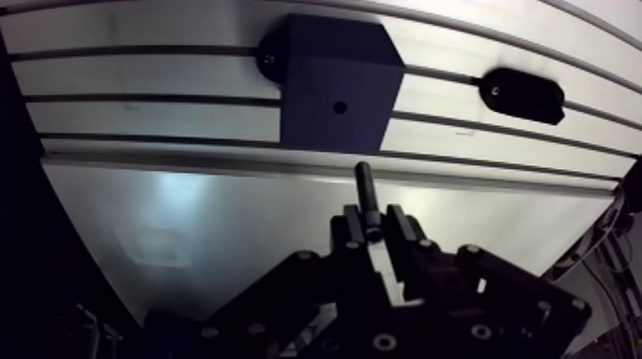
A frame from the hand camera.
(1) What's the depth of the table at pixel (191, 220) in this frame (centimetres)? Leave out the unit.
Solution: 41.8
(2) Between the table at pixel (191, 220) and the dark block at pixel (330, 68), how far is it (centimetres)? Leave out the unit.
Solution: 27.6
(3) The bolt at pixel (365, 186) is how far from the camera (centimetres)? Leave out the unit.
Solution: 18.8
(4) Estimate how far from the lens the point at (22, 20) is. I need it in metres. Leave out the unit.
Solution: 0.226
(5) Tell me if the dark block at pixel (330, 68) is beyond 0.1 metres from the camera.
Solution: Yes
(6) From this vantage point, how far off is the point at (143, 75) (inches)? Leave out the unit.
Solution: 11.3
